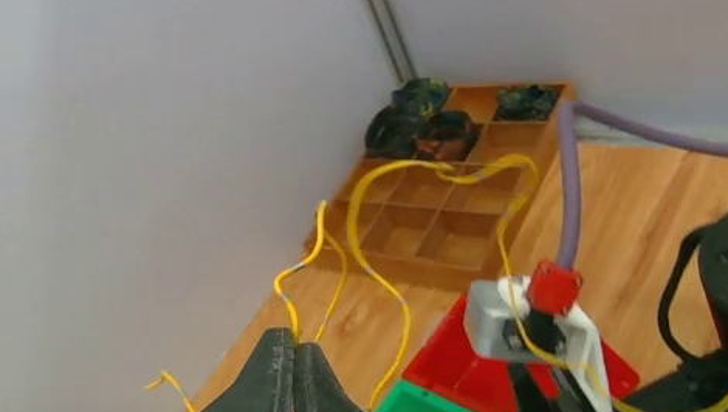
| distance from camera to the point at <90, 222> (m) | 0.712 |
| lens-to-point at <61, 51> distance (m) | 0.667 |
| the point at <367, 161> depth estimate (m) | 1.017 |
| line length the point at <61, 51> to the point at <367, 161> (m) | 0.477 |
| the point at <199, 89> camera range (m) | 0.809 |
